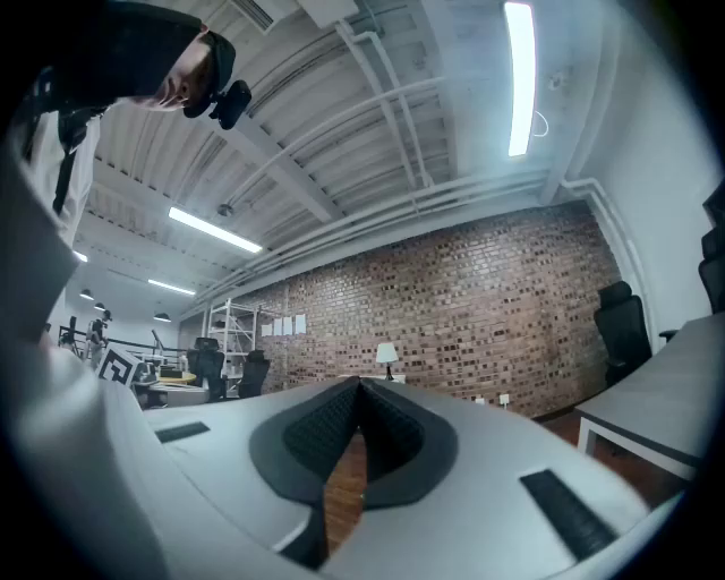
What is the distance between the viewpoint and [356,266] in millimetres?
2218

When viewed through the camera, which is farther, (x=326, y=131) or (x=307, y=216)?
(x=307, y=216)

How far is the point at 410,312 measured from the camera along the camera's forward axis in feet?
5.842

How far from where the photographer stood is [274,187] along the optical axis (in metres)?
1.662

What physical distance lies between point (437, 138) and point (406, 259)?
1333 millimetres

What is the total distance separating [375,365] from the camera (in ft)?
5.879

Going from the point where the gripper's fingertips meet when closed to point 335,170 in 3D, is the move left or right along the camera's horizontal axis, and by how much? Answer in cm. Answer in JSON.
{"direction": "left", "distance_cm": 27.2}

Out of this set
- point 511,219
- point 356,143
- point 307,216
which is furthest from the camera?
point 307,216

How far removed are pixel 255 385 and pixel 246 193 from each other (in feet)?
7.543

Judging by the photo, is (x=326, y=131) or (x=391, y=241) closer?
(x=326, y=131)

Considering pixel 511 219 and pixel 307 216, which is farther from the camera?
pixel 307 216

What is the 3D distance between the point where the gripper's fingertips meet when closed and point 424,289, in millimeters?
1801

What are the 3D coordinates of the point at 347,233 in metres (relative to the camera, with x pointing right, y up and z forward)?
(-0.180, 0.665, 2.010)

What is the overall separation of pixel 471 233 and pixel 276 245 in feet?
9.510

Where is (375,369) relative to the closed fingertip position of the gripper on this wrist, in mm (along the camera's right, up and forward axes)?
(156, -847, 1672)

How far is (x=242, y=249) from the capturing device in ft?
8.756

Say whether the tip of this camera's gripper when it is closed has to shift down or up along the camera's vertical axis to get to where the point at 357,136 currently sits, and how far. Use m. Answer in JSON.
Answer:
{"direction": "up", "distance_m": 1.446}

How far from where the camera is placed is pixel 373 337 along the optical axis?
6.195ft

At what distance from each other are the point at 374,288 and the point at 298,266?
1387 millimetres

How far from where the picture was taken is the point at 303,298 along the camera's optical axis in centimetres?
248.1

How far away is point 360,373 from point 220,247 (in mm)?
3135

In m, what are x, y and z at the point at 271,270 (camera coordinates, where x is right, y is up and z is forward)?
(-1.706, 0.347, 2.980)

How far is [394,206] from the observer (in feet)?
6.134

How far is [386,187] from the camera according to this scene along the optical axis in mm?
1864

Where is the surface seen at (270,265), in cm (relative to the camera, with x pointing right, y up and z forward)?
(-152.5, 38.2, 262.2)

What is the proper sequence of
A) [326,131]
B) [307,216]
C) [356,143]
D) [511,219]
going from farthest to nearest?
[307,216] → [511,219] → [356,143] → [326,131]

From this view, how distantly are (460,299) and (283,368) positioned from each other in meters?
2.567
